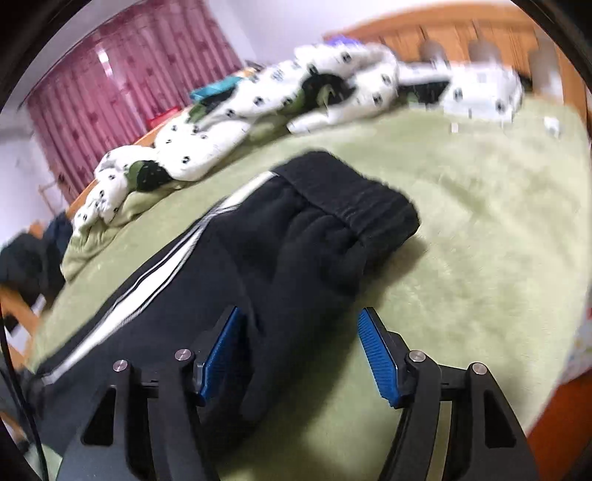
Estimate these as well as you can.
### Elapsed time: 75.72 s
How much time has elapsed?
The elapsed time is 75.72 s.

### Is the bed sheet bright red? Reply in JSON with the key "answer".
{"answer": "no"}

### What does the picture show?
A gripper with blue-padded fingers is over a bed with a green sheet, where a black garment lies in front of a rumpled black-and-white patterned cover.

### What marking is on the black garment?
It has a white stripe running along it.

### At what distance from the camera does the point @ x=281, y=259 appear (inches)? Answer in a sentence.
The range from the camera to the point @ x=281, y=259 is 5.6 inches.

